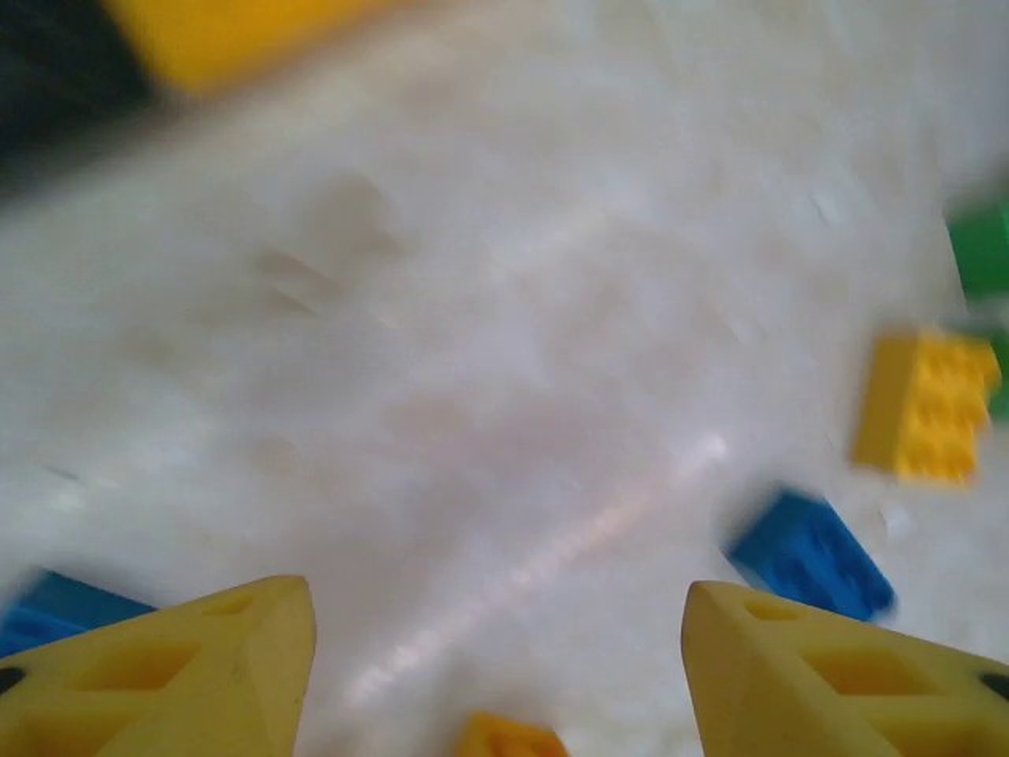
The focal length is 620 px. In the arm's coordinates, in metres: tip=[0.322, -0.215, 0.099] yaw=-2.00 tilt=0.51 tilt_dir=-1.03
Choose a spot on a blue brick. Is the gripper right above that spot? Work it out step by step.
Blue brick: at (809, 552)
Spot straight below the gripper: (408, 493)
Offset right in the image ≈ 0.120 m
Offset up in the image ≈ -0.022 m
Image right, in the arm's axes = (cos(yaw), sin(yaw)) = (cos(-2.00), sin(-2.00)) = (-0.416, -0.909)
Image up, in the arm's axes = (-sin(yaw), cos(yaw)) = (0.909, -0.416)
Move = offset right × image right + offset up × image up = 0.120 × (-0.416, -0.909) + (-0.022) × (0.909, -0.416) = (-0.070, -0.100) m
Goal = tip + move = (0.322, -0.215) + (-0.070, -0.100) = (0.252, -0.315) m
Length of the move = √((-0.070)² + (-0.100)²) = 0.122 m
Lined up (within 0.02 m)? 0.122 ≥ 0.02, so no
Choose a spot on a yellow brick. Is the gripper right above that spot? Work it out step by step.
Yellow brick: at (927, 406)
Spot straight below the gripper: (408, 493)
Offset right in the image ≈ 0.165 m
Offset up in the image ≈ 0.023 m
Image right, in the arm's axes = (cos(yaw), sin(yaw)) = (cos(-2.00), sin(-2.00)) = (-0.416, -0.909)
Image up, in the arm's axes = (-sin(yaw), cos(yaw)) = (0.909, -0.416)
Move = offset right × image right + offset up × image up = 0.165 × (-0.416, -0.909) + 0.023 × (0.909, -0.416) = (-0.048, -0.160) m
Goal = tip + move = (0.322, -0.215) + (-0.048, -0.160) = (0.274, -0.375) m
Length of the move = √((-0.048)² + (-0.160)²) = 0.167 m
Lined up (within 0.02 m)? 0.167 ≥ 0.02, so no
